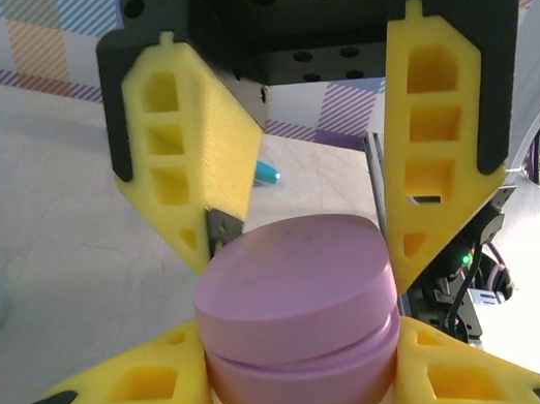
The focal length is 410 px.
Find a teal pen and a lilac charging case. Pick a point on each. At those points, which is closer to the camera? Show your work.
Teal pen: pixel (268, 175), depth ≈ 54.3 cm
Lilac charging case: pixel (296, 299), depth ≈ 6.6 cm
Compare the depths: 6.6 < 54.3
Closer to the camera: lilac charging case
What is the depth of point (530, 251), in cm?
55.5
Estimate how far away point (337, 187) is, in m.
0.58
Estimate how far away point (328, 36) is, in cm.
12.7
